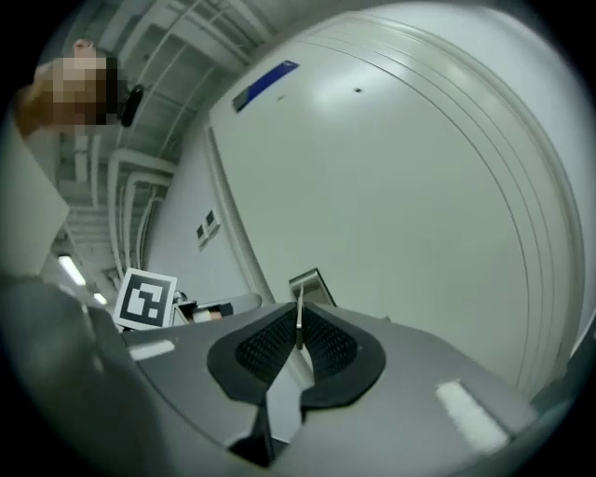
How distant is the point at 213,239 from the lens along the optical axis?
1.685 ft

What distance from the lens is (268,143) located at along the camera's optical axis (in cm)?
32.4

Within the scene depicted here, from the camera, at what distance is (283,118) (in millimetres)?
310

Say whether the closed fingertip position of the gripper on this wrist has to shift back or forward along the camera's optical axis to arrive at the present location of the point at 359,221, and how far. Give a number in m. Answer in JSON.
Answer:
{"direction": "forward", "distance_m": 0.137}

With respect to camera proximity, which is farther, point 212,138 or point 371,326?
point 212,138

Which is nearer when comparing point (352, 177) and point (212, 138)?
point (352, 177)

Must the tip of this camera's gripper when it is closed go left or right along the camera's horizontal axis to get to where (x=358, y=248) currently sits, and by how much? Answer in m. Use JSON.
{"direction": "right", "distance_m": 0.108}

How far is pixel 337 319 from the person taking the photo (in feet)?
0.241

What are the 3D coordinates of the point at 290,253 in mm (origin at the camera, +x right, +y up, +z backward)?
(-25, -39, -293)

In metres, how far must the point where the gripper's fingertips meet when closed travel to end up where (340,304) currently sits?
0.182

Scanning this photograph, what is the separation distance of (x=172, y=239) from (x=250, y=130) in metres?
0.910

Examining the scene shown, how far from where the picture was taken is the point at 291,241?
292mm

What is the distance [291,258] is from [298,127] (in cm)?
31.3

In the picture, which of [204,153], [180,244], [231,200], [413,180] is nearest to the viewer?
[413,180]

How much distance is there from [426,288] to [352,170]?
0.257m

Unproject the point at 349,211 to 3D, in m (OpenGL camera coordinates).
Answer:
(0.088, 0.045, -0.251)

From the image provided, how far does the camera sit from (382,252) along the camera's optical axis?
22.6 centimetres

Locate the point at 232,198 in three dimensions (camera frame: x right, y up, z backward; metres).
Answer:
(-0.243, 0.128, -0.453)

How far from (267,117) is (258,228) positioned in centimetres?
32.3

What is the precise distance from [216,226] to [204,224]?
10.3 centimetres

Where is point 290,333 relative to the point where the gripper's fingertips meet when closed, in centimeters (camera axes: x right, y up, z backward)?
(-0.2, -1.8, 1.7)

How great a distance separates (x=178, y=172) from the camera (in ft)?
2.493

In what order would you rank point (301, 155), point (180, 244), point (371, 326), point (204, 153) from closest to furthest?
1. point (371, 326)
2. point (301, 155)
3. point (204, 153)
4. point (180, 244)

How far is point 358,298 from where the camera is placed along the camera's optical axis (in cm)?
23.9

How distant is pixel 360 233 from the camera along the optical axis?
0.242 metres

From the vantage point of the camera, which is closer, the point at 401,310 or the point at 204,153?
the point at 401,310

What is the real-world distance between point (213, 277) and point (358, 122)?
0.702 meters
